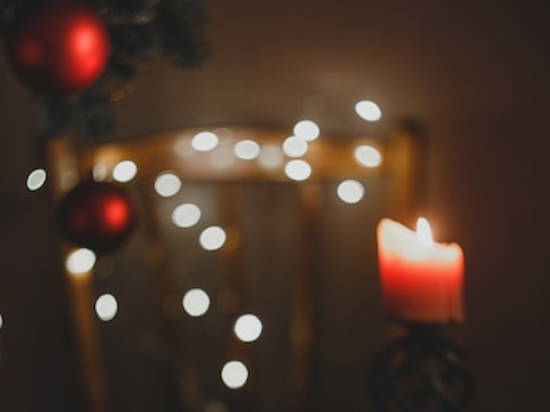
Depth reading at the black candle holder (feet)?
4.4 feet.
how far is it the black candle holder at pixel <419, 408> to the red ornament ball at pixel <58, 43>
[feet]
1.4 feet.
Does a 0.43 feet opening suffice to grasp the lit candle across its width?
Yes.
Let me know the depth of the red ornament ball at pixel <58, 43>. [feet]
4.0 feet.
